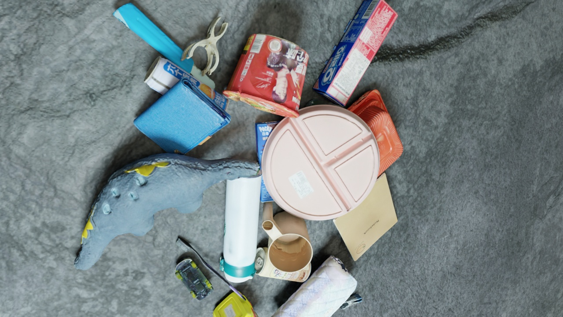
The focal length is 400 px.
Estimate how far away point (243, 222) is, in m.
0.74
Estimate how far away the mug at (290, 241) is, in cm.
78.8
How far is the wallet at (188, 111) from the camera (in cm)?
66.2
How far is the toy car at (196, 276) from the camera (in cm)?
78.0
